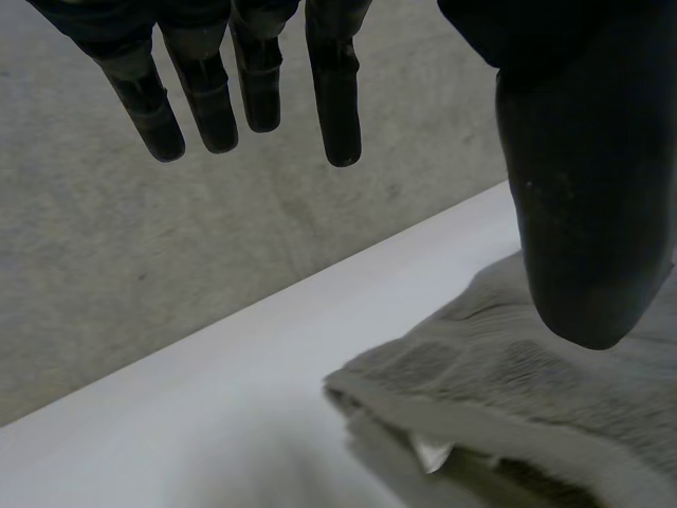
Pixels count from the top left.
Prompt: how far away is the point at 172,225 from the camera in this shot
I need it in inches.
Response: ~22.1 in

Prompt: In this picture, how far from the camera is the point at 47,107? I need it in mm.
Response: ~489 mm

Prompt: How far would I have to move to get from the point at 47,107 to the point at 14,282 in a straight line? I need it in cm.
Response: ~21.0 cm

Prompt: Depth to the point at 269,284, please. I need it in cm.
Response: ~63.0 cm

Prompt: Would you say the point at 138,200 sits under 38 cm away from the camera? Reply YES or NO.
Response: NO

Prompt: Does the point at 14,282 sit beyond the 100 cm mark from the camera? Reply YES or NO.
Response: NO

